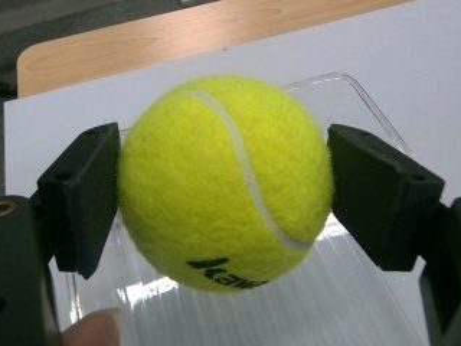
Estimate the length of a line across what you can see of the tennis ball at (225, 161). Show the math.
Physical size: about 5.3 cm
Edges: (225, 77), (225, 290)
Size in the image = 290 - 77 = 213 px
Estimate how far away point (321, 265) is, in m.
0.187
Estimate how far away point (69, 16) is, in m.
1.418
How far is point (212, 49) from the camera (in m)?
0.323
